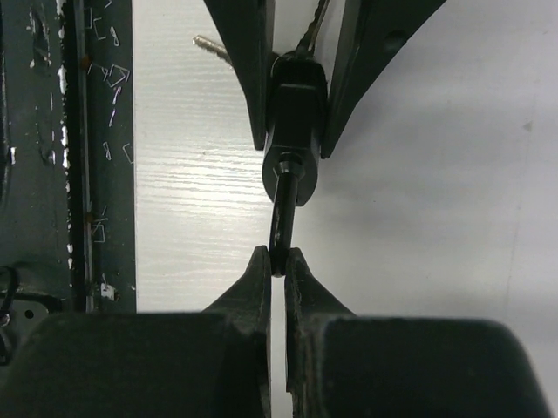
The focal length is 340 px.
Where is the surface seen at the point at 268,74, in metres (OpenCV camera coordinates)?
(-0.006, -0.060, 0.147)

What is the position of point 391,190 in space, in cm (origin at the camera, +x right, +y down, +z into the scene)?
(6.6, -1.4, 20.7)

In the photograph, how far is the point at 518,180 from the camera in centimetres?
19.9

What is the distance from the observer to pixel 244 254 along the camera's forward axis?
0.725 feet

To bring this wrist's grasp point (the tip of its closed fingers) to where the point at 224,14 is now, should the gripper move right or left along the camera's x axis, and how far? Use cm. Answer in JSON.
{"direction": "left", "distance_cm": 1.8}

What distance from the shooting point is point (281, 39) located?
200 mm

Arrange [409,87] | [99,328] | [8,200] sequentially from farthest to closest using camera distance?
[8,200] > [409,87] > [99,328]

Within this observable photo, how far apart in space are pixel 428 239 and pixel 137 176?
188 millimetres

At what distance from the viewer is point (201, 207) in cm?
21.9

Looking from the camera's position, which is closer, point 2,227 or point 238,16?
point 238,16

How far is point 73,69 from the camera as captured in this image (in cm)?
22.0

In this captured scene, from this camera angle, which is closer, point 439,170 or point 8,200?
point 439,170

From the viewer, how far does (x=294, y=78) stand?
14.9 centimetres

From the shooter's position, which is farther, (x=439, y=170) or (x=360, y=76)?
(x=439, y=170)

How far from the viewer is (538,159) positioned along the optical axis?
0.197m

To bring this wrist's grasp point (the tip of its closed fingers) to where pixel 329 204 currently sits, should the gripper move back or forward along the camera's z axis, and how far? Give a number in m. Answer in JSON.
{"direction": "forward", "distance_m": 0.062}

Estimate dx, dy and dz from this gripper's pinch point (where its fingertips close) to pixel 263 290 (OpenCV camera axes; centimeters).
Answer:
(-0.4, 0.3, -5.5)

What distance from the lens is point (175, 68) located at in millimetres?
209

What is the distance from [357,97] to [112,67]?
17.6cm

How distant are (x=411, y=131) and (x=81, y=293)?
0.808 ft

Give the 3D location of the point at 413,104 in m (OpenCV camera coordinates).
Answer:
(0.077, -0.063, 0.199)

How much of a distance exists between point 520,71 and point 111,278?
0.297 meters

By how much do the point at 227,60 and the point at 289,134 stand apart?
0.306ft

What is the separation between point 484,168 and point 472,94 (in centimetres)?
4.4

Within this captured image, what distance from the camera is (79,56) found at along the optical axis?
224mm

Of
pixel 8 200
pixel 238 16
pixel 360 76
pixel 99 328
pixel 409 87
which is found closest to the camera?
pixel 99 328

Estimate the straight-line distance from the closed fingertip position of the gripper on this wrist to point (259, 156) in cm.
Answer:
8.3
